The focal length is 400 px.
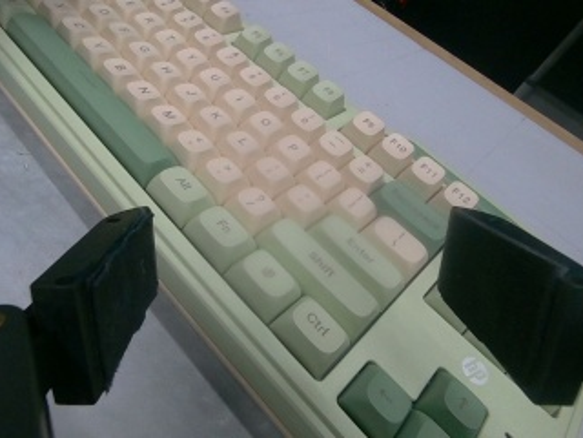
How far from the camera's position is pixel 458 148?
0.30 metres

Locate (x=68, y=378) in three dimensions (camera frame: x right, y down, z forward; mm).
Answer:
(-38, 27, 65)

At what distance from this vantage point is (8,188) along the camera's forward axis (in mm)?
152

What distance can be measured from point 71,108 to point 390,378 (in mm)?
163

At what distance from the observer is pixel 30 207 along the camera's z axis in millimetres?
151

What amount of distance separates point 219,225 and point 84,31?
0.422 feet

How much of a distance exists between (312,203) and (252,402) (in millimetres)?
78

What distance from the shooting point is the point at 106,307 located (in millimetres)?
68

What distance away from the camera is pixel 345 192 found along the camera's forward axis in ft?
0.57

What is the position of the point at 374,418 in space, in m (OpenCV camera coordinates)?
(0.024, 0.059, 0.118)

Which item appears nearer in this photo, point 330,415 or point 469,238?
point 469,238

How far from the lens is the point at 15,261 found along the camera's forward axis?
13.5 centimetres

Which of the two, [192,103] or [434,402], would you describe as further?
[192,103]

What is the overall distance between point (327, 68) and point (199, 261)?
231mm

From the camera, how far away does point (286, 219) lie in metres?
0.15

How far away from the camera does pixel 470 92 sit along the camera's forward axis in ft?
1.25

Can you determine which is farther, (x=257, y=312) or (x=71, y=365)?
(x=257, y=312)

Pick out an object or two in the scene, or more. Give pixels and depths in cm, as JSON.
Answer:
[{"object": "arrow keys", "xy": [454, 406], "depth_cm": 12.7}]
